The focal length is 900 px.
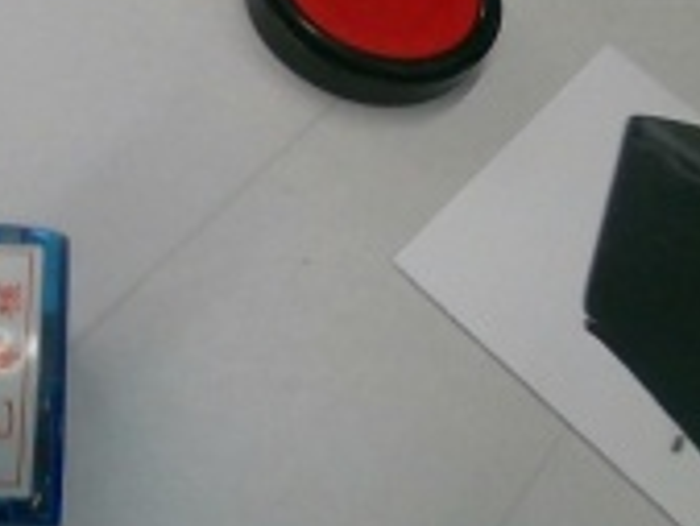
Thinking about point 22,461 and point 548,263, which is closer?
point 22,461

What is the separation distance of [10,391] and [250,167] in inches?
4.16

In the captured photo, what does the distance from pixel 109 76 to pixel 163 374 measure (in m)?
0.08

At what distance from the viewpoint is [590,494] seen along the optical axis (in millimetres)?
211

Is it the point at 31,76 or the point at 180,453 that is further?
the point at 31,76

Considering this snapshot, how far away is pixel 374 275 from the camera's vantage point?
21.6cm

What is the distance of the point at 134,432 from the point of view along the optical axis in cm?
18.0

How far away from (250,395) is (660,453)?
9.4 cm

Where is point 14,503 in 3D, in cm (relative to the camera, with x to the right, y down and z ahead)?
(-4.7, 3.4, 12.2)

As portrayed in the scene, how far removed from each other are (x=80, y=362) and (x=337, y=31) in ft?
0.35

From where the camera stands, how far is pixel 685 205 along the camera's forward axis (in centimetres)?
9.3

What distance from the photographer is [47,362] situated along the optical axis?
12.8 centimetres

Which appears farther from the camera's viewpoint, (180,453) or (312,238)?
(312,238)

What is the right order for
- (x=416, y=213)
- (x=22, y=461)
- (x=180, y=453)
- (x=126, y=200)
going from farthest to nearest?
(x=416, y=213) > (x=126, y=200) > (x=180, y=453) > (x=22, y=461)

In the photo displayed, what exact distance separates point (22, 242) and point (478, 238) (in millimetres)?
127

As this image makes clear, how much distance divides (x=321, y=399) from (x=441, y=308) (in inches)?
1.53

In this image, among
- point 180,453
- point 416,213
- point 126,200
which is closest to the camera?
point 180,453

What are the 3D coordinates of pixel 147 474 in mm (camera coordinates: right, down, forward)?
(-41, 43, 177)

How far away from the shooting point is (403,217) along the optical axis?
22.6 cm

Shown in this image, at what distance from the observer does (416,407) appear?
0.20m

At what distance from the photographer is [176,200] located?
0.21 meters

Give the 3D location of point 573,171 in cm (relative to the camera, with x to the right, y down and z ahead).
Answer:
(5.6, -2.4, 25.1)

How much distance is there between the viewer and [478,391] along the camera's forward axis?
212mm
